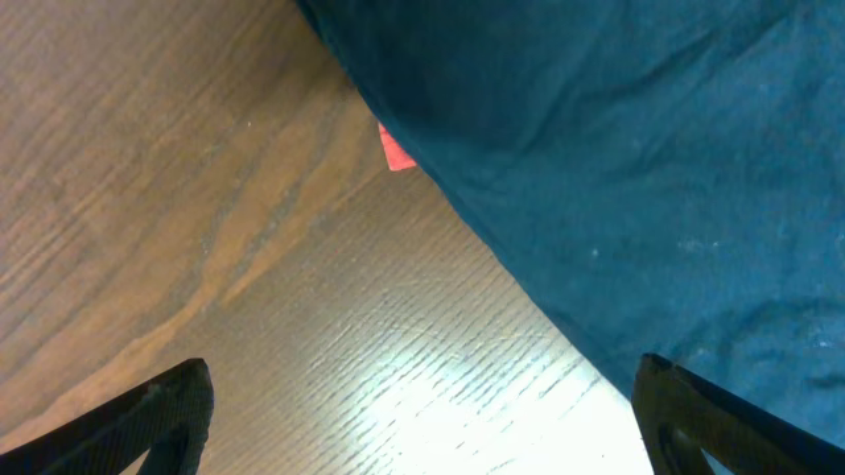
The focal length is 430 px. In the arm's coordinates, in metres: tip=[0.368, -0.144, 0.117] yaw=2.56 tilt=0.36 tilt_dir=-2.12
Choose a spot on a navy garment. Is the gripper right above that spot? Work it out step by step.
Navy garment: at (621, 127)
Spot straight below the gripper: (423, 286)
Error right in the picture ≈ 0.093 m
Error up in the picture ≈ 0.078 m
Picture right, in the arm's axes = (cos(yaw), sin(yaw)) = (cos(2.56), sin(2.56)) = (-0.836, 0.549)
Picture up, in the arm's axes = (-sin(yaw), cos(yaw)) = (-0.549, -0.836)
Move = error right × picture right + error up × picture up = 0.093 × (-0.836, 0.549) + 0.078 × (-0.549, -0.836) = (-0.121, -0.014) m
Goal = tip + move = (0.368, -0.144) + (-0.121, -0.014) = (0.247, -0.158) m
Distance to move = √((-0.121)² + (-0.014)²) = 0.122 m
Lined up (within 0.02 m)? 0.122 ≥ 0.02, so no
